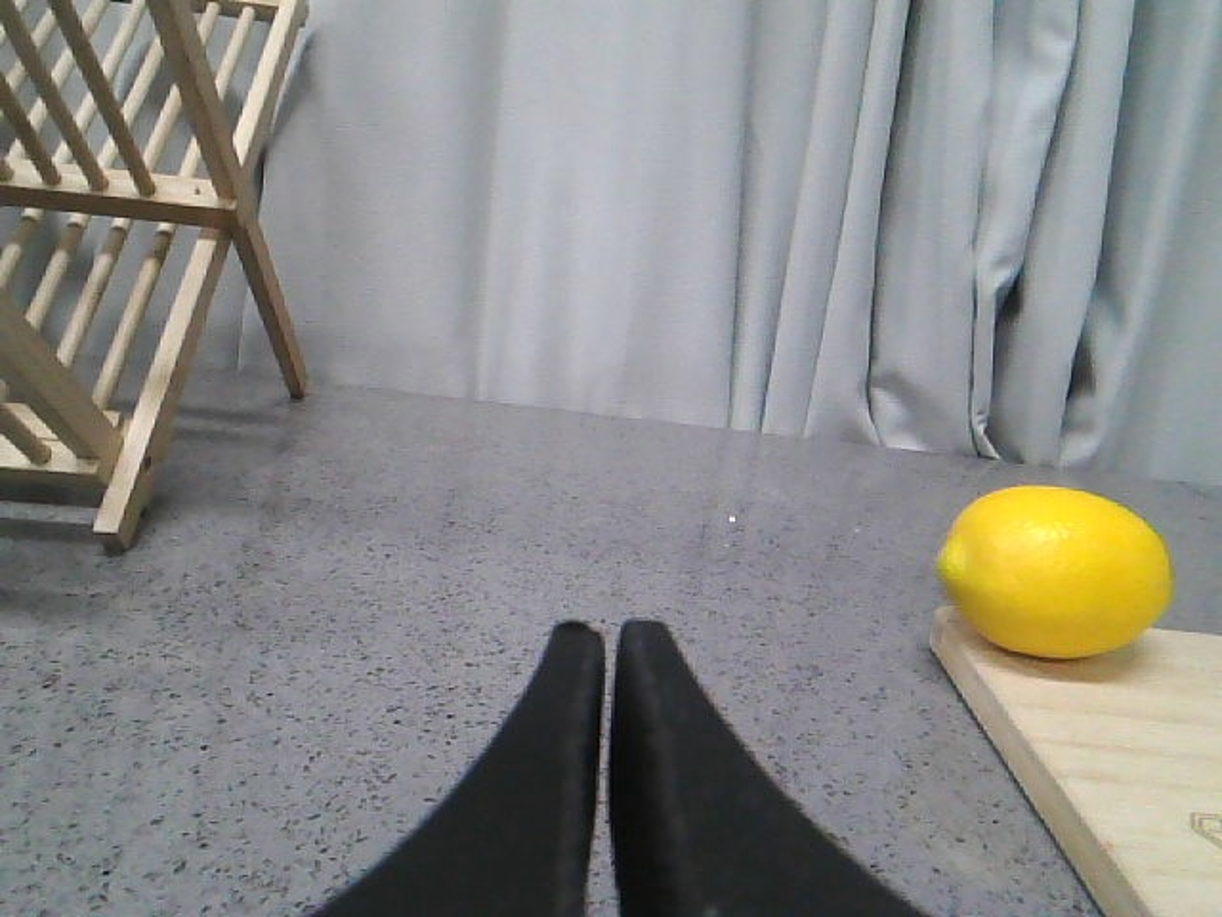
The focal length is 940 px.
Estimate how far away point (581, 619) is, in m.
0.391
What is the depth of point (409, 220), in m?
0.682
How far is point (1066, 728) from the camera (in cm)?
31.5
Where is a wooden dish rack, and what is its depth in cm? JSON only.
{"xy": [65, 430], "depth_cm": 37.4}
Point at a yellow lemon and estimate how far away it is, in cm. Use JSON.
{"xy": [1058, 572], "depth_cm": 33.1}
